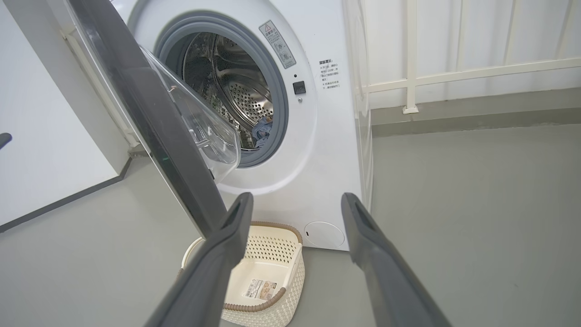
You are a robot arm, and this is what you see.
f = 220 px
depth excess of the surface at 446,55 over the basket @ 295,272: 0.454m
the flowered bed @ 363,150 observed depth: not in frame
camera depth of the white railing @ 410,72: 0.919m
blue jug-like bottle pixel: not in frame
